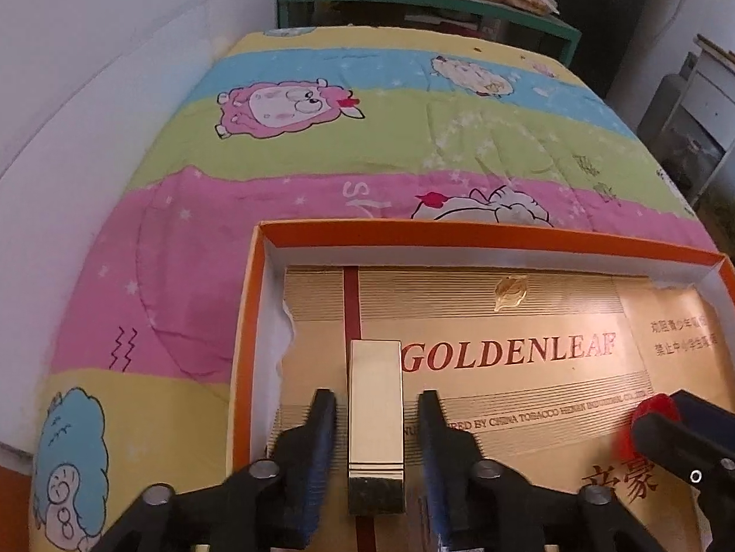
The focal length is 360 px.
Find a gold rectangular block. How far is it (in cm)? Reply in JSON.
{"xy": [375, 423], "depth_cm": 11.1}
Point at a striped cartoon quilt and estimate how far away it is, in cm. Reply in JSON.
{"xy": [386, 140], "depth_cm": 22.7}
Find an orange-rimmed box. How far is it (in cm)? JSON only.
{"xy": [561, 236], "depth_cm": 15.1}
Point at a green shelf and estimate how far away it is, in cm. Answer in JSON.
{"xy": [426, 2], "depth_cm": 64.8}
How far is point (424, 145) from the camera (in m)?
0.228
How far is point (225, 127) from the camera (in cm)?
22.7
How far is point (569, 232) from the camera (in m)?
0.149
